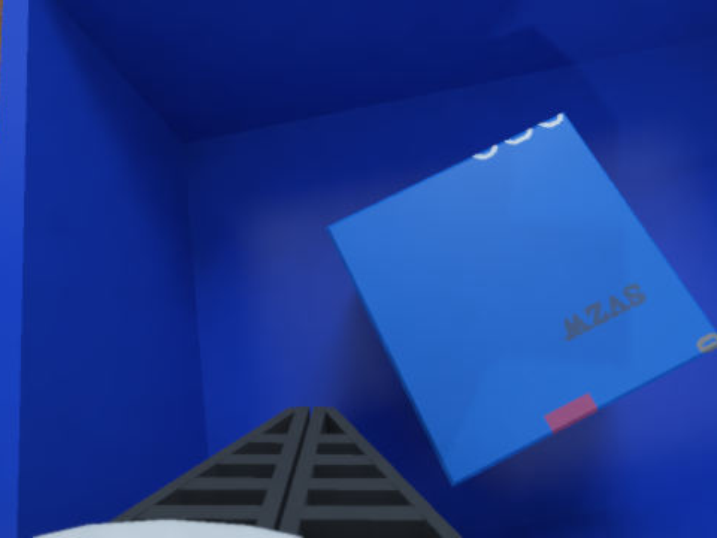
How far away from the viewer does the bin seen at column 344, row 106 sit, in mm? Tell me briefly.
Depth: 181 millimeters.
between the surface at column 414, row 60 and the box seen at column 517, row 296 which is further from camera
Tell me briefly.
The more distant is the surface at column 414, row 60.
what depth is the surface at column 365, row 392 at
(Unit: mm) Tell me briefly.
Its depth is about 155 millimeters.
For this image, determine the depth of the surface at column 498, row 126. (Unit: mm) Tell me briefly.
Roughly 174 millimeters from the viewpoint.
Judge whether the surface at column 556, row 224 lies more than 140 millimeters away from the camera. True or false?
False
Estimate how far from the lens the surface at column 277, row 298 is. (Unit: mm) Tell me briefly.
That's 167 millimeters.
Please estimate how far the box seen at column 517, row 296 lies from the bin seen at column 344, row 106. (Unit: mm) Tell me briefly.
Straight line: 112 millimeters.
